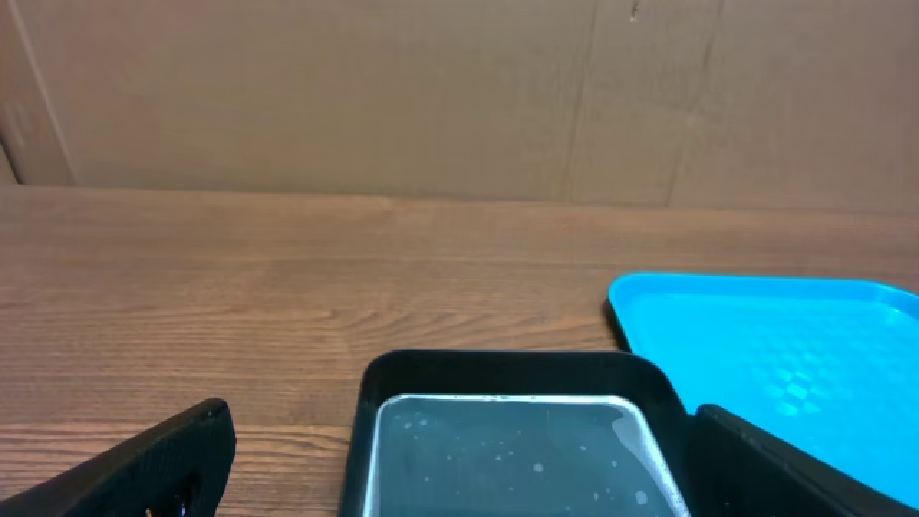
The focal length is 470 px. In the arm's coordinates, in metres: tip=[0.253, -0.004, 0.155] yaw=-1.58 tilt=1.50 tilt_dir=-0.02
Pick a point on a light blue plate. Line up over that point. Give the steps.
Light blue plate: pixel (783, 349)
Going straight down, the gripper lands: below the picture
Gap right in the picture ≈ 0.272 m
Gap up in the picture ≈ 0.223 m
Picture right, in the arm's axes = (cos(yaw), sin(yaw)) = (cos(-1.58), sin(-1.58)) = (-0.009, -1.000)
Picture up, in the arm's axes = (-sin(yaw), cos(yaw)) = (1.000, -0.009)
Move = gap right × picture right + gap up × picture up = 0.272 × (-0.009, -1.000) + 0.223 × (1.000, -0.009) = (0.221, -0.274) m
New position = tip + move = (0.253, -0.004) + (0.221, -0.274) = (0.474, -0.278) m
Distance to move = √(0.221² + (-0.274)²) = 0.352 m
Lined up before the move (within 0.02 m)? 0.352 ≥ 0.02, so no
